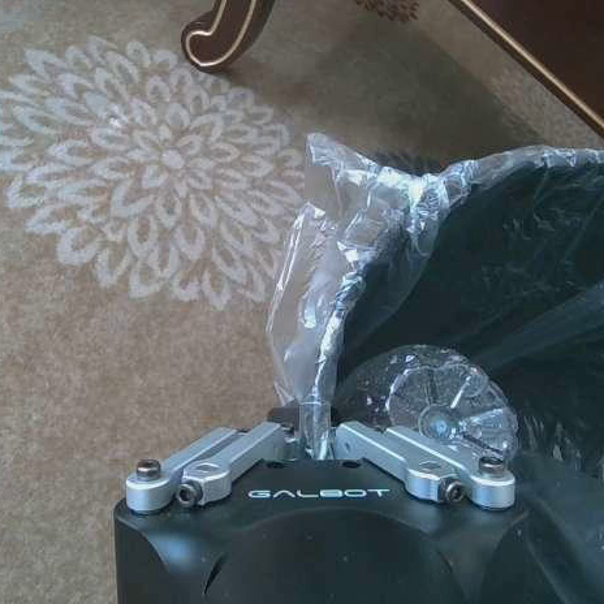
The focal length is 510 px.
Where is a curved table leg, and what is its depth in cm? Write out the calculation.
Pixel: (225, 31)
Edge pixels: (215, 6), (255, 37)
Apparent size = sqrt((255 - 215)^2 + (37 - 6)^2) = 51 px
Actual size: about 6.9 cm
Depth = focal length * actual size / apparent size = 510 * 6.9 / 51 = 69.0 cm
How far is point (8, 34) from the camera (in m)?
0.666
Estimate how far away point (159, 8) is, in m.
0.825
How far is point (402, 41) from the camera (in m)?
1.159
